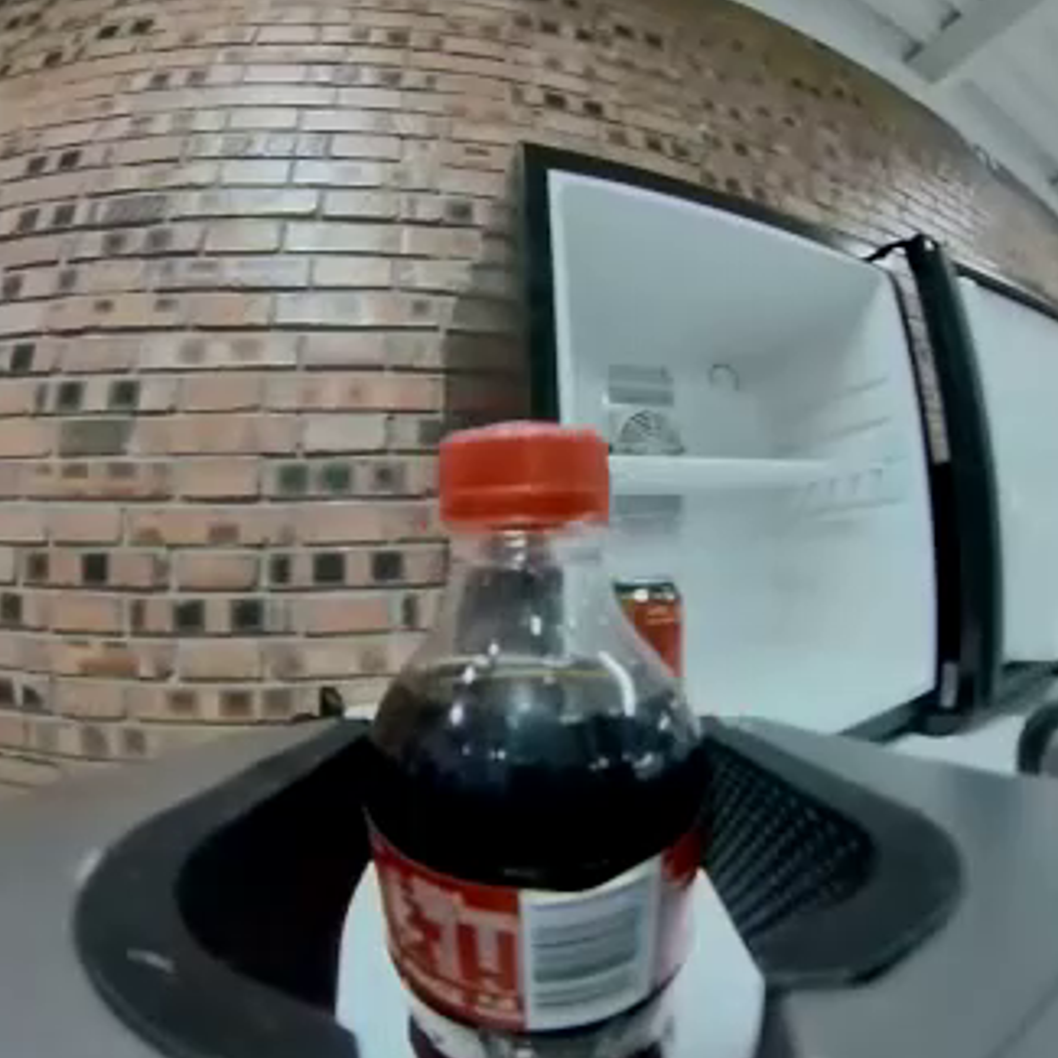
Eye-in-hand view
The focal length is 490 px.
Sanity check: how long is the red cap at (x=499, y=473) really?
3 cm
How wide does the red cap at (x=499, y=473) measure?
2 cm
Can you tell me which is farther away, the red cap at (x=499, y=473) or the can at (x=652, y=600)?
the can
